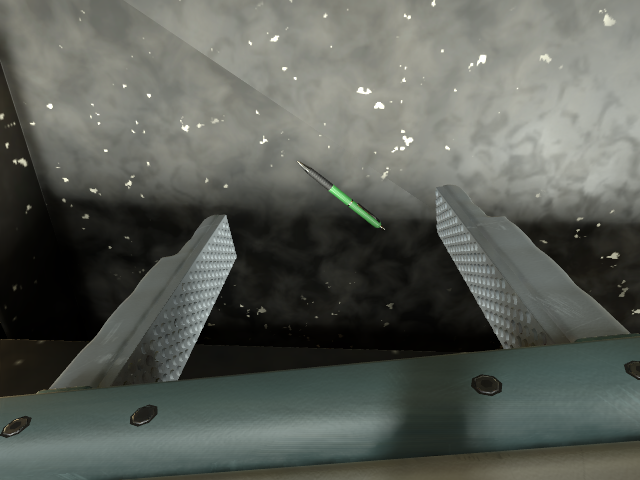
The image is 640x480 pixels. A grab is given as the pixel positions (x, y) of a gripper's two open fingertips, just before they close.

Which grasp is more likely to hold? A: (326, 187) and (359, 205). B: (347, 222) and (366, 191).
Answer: B

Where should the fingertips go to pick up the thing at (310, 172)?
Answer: [[333, 205], [351, 186]]

